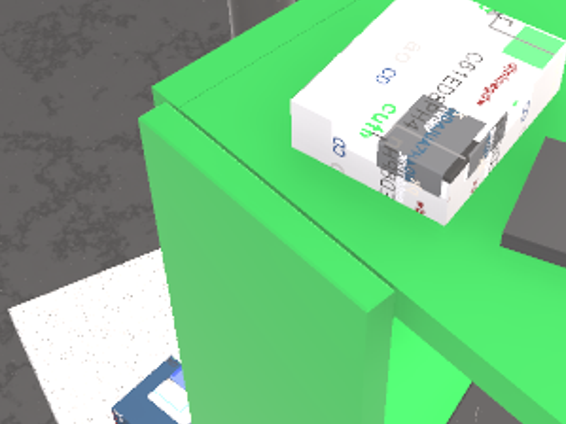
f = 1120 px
Operator: What distance separates the spot at pixel [383, 388] from the camera in centimeters? Number only.
Robot: 44.1
Operator: Give me the depth of the box at [428, 99]. I need it in centimeters. Number only.
Robot: 41.8
Operator: Tell me how far into the scene the spot at pixel [152, 353] sits, measured from the camera. I need it in centimeters. Number only.
Robot: 108.2
Operator: How far off is the spot at pixel [14, 406] from whoever took this picture in centimeters? Number only.
Robot: 182.9
